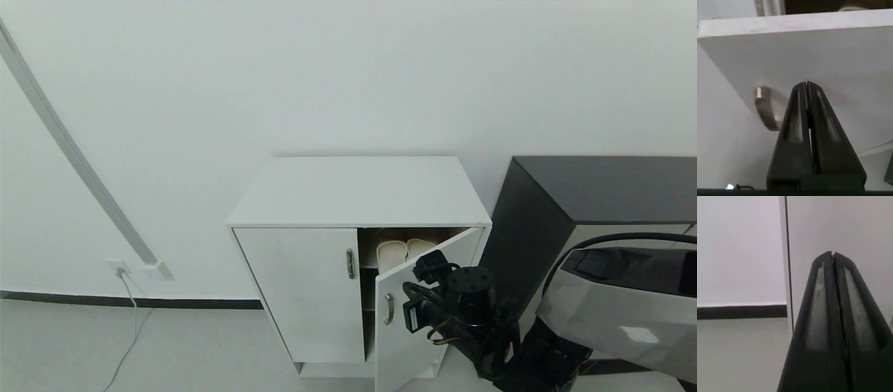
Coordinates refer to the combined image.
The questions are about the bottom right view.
The distance between the lens and the spot at pixel [760, 305] is one thousand one hundred thirty-four millimetres.
The spot at pixel [766, 375] is at a depth of one thousand forty-three millimetres.
The spot at pixel [721, 252] has a depth from the camera of nine hundred forty-five millimetres.
The scene depth at the spot at pixel [757, 267] is nine hundred ninety-six millimetres.
Along the camera's viewing axis, the spot at pixel [838, 246] is five hundred forty-nine millimetres out.
The z-distance from the camera to the spot at pixel [752, 383] is one thousand twenty-eight millimetres.
